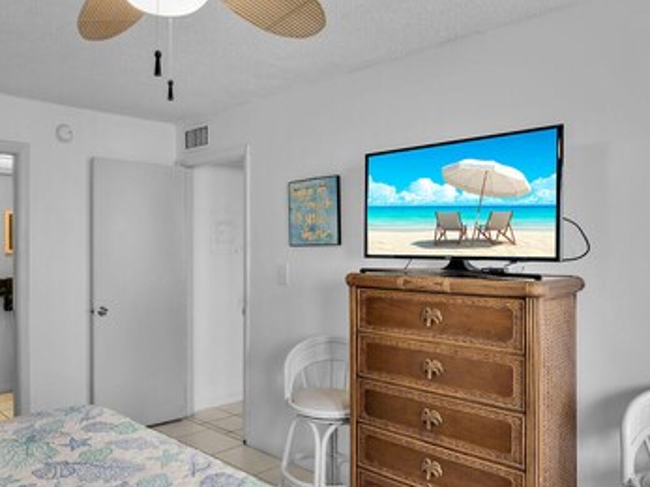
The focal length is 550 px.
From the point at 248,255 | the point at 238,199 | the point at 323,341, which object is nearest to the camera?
the point at 323,341

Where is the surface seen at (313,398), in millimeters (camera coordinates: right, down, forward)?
(-71, 788, 2813)

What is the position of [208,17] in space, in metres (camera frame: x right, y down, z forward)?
(-0.52, -1.00, 2.40)

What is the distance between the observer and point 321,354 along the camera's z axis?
10.4 ft

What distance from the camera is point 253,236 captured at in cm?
376

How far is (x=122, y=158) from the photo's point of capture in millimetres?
4033

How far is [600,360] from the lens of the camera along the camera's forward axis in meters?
2.42

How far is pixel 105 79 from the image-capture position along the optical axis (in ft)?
10.3

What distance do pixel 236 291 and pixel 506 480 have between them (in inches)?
124

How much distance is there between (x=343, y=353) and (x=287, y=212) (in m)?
0.97

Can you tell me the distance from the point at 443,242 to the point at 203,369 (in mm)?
2733

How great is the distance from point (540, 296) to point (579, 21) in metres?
1.19

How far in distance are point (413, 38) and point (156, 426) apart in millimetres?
3244

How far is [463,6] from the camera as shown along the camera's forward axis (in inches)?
95.0

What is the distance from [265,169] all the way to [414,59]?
1.24 meters

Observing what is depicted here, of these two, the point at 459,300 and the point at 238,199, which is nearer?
the point at 459,300

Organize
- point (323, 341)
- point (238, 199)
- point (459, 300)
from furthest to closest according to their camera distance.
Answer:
point (238, 199) → point (323, 341) → point (459, 300)

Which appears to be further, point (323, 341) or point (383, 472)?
point (323, 341)

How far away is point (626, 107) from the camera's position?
7.70 feet

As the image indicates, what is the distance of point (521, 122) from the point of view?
260cm

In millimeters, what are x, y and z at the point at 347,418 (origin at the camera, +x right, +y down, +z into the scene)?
(94, 844, 2679)

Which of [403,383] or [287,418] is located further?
[287,418]

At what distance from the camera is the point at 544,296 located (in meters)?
2.13
